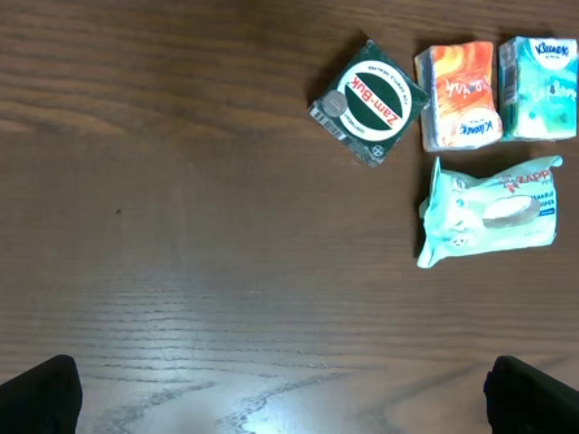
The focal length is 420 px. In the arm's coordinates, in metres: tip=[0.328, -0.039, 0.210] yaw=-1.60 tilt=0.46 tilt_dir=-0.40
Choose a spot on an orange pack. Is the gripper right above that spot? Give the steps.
Orange pack: at (453, 68)
Going straight down, the gripper lands at: (225, 269)
Error right in the picture ≈ 0.159 m
Error up in the picture ≈ 0.147 m
Picture right, in the arm's axes = (cos(yaw), sin(yaw)) = (cos(-1.60), sin(-1.60)) = (-0.029, -1.000)
Picture up, in the arm's axes = (-sin(yaw), cos(yaw)) = (1.000, -0.029)
Move = error right * picture right + error up * picture up = 0.159 * (-0.029, -1.000) + 0.147 * (1.000, -0.029) = (0.142, -0.163) m
New position = tip + move = (0.328, -0.039) + (0.142, -0.163) = (0.470, -0.202) m
Length of the move = sqrt(0.142^2 + (-0.163)^2) = 0.216 m
Lined up (within 0.02 m)? 0.216 >= 0.02, so no
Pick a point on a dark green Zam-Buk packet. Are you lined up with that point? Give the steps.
Dark green Zam-Buk packet: at (373, 102)
Going straight down, the gripper lands at: (225, 269)
Error right in the picture ≈ 0.102 m
Error up in the picture ≈ 0.121 m
Picture right, in the arm's axes = (cos(yaw), sin(yaw)) = (cos(-1.60), sin(-1.60)) = (-0.029, -1.000)
Picture up, in the arm's axes = (-sin(yaw), cos(yaw)) = (1.000, -0.029)
Move = error right * picture right + error up * picture up = 0.102 * (-0.029, -1.000) + 0.121 * (1.000, -0.029) = (0.118, -0.106) m
New position = tip + move = (0.328, -0.039) + (0.118, -0.106) = (0.446, -0.145) m
Length of the move = sqrt(0.118^2 + (-0.106)^2) = 0.159 m
Lined up (within 0.02 m)? 0.159 >= 0.02, so no
